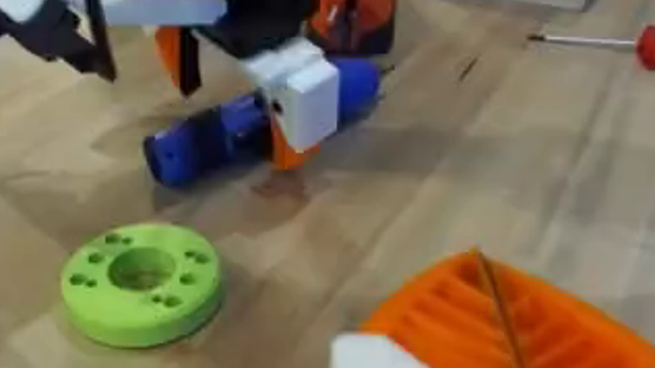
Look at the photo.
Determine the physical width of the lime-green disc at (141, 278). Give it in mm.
87
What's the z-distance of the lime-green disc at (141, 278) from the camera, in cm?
43.9
